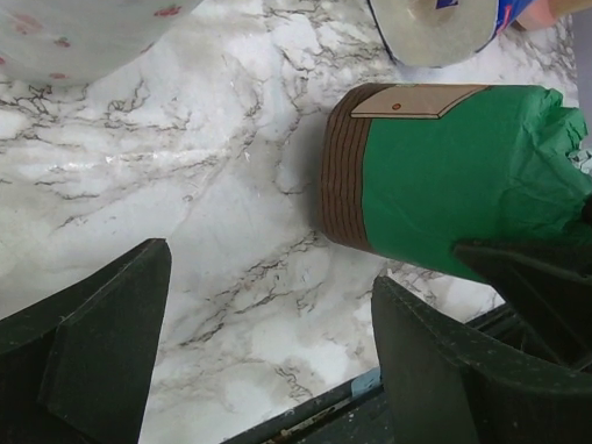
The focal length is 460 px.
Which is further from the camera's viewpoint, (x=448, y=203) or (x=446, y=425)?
(x=448, y=203)

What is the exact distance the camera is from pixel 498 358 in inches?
3.18

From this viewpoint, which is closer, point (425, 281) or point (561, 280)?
point (561, 280)

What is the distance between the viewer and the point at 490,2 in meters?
0.320

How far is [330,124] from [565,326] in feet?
0.550

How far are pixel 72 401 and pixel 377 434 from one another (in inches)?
13.33

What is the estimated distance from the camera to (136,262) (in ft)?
0.425

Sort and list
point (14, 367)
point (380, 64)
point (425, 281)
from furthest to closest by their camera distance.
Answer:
point (425, 281)
point (380, 64)
point (14, 367)

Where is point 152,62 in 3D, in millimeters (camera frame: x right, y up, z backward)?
(-81, 90, -255)

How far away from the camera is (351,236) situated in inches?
11.36

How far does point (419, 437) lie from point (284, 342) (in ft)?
0.715

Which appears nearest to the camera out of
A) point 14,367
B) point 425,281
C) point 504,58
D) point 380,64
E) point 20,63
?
point 14,367

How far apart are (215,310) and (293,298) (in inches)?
2.43

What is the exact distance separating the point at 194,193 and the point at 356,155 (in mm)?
98

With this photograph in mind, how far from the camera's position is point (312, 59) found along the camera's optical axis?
0.336 m

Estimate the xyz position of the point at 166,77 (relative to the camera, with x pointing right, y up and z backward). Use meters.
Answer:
(-0.074, 0.083, -0.261)

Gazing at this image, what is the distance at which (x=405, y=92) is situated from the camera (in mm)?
268

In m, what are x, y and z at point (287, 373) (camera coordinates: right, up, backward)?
(-0.006, -0.104, -0.309)

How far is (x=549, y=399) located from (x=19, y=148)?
0.759 feet

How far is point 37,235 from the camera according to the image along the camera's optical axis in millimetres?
214

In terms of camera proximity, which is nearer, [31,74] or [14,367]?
[14,367]

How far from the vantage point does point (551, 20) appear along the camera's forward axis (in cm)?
56.7

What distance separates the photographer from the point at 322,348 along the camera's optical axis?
0.331m
